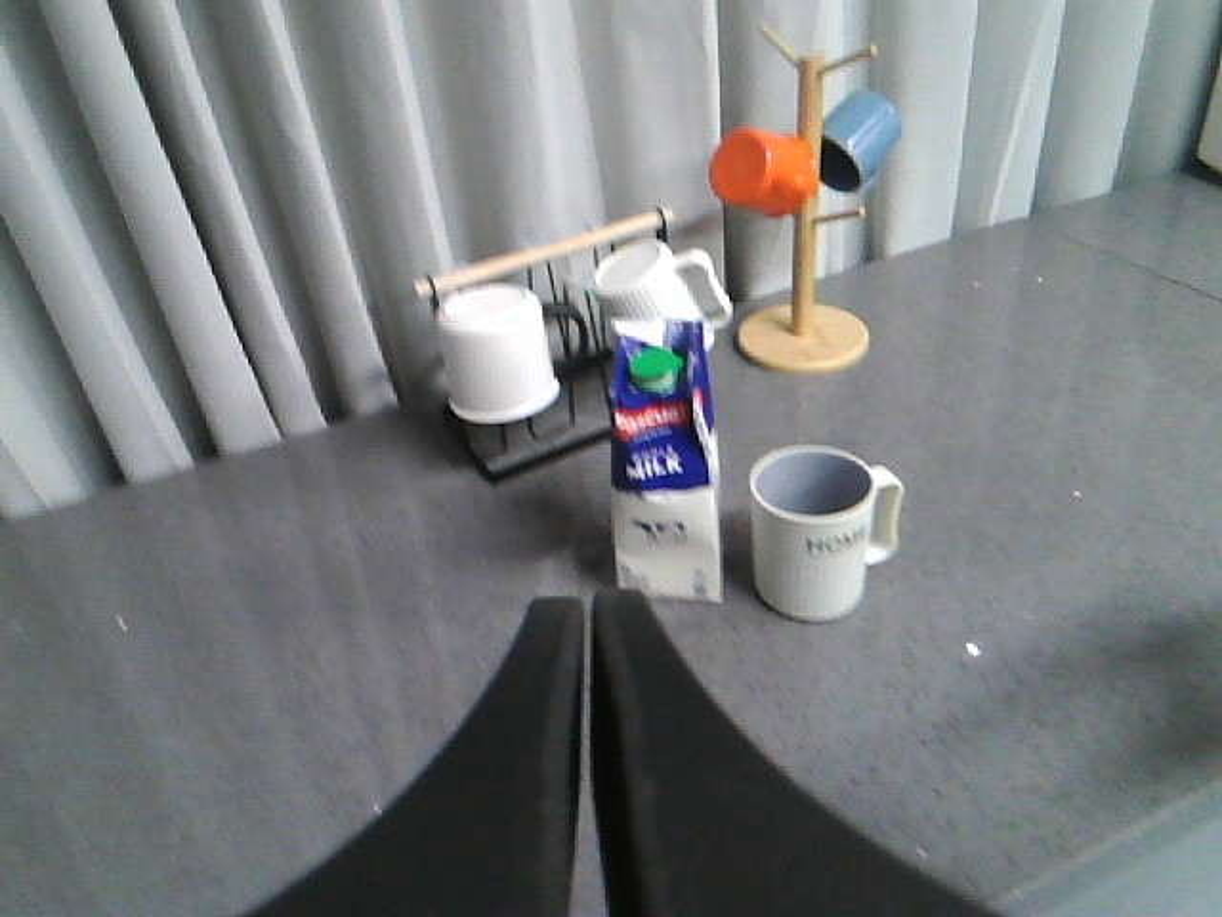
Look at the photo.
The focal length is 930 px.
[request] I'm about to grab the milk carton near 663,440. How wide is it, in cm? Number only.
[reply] 6.9
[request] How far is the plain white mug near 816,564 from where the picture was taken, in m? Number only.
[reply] 0.631
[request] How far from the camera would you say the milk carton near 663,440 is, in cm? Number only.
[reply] 61.3
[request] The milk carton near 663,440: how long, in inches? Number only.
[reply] 8.1
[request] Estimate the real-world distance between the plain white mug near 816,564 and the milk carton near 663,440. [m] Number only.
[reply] 0.135
